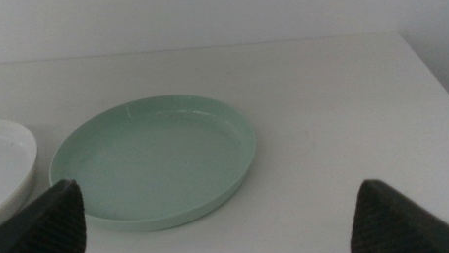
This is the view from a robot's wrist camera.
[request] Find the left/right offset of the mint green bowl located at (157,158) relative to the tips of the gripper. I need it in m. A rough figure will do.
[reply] 0.04 metres to the left
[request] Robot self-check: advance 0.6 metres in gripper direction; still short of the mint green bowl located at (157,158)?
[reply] Nope
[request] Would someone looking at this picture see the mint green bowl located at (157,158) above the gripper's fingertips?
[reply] Yep
